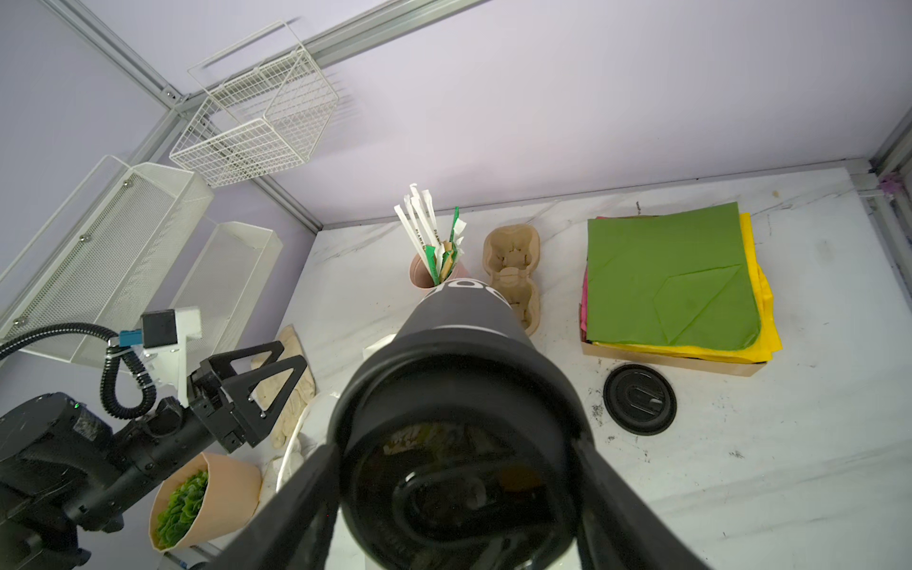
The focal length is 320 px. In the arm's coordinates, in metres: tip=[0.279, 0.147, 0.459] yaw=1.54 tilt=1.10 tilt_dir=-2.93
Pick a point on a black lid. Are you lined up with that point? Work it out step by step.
Black lid: pixel (638, 394)
Where the gripper would land, going straight down: (447, 458)
Gap right in the picture ~ 0.096 m
Gap up in the picture ~ 0.105 m
Picture right, in the arm's axes = (cos(yaw), sin(yaw)) = (cos(1.54), sin(1.54)) = (0.031, 1.000)
Picture up, in the arm's axes = (-sin(yaw), cos(yaw)) = (-1.000, 0.031)
Move = gap right * picture right + gap up * picture up = 0.096 * (0.031, 1.000) + 0.105 * (-1.000, 0.031) = (-0.102, 0.099) m
New position = tip + move = (0.279, 0.147) + (-0.102, 0.099) = (0.177, 0.246) m
Distance to move = sqrt((-0.102)**2 + 0.099**2) = 0.142 m
Lined up (within 0.02 m)? 0.142 >= 0.02, so no
